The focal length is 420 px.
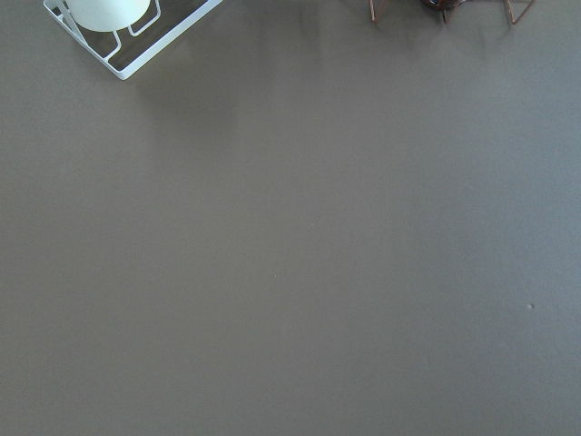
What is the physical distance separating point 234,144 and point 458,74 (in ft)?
0.916

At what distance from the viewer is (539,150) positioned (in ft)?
1.578

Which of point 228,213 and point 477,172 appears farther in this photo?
point 477,172

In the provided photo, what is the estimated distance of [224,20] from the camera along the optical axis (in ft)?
1.644

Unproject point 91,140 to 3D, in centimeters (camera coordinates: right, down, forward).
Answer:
(-21.2, -8.5, 44.9)

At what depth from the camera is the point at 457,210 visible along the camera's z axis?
455 mm

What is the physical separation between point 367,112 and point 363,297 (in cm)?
20.8

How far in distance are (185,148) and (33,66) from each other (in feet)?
0.652

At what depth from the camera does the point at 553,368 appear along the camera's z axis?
0.416m

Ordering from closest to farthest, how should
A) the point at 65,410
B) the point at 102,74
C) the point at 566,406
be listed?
1. the point at 65,410
2. the point at 566,406
3. the point at 102,74

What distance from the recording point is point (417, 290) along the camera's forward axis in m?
0.428

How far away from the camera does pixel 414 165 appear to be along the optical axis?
1.528ft

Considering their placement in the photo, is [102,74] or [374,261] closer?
[374,261]

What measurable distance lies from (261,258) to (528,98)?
0.368 m

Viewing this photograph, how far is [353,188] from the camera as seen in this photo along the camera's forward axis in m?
0.454

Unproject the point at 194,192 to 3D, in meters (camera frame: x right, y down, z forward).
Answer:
(-0.100, -0.030, 0.441)

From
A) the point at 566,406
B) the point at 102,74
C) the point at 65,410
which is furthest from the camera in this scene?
the point at 102,74

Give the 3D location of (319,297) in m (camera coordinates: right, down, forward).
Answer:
(0.028, 0.077, 0.420)

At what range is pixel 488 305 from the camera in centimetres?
42.9

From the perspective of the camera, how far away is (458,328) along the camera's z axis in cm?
42.1

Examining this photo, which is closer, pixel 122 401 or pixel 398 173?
pixel 122 401

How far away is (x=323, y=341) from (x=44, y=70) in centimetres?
42.2

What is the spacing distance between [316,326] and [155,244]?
0.179 meters
